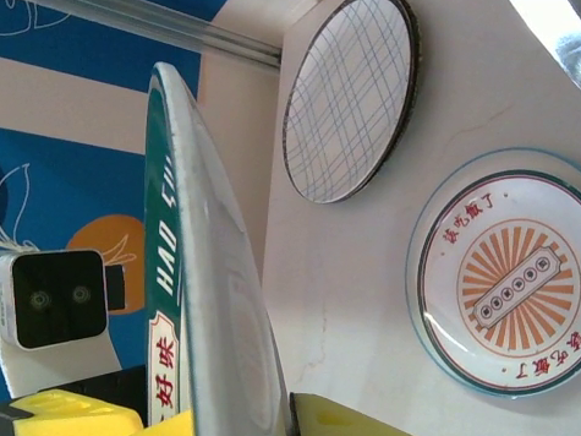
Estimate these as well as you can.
Of the shiny rack leg at (575, 38) and point (7, 6), the one nearer the lens is the shiny rack leg at (575, 38).
Looking through the camera, the sunburst plate at (514, 277) is about 408 mm away.
The distance from the camera to the grid-lined plate at (349, 93) is 613 mm.
In camera coordinates, point (22, 183) has a depth of 710 mm.
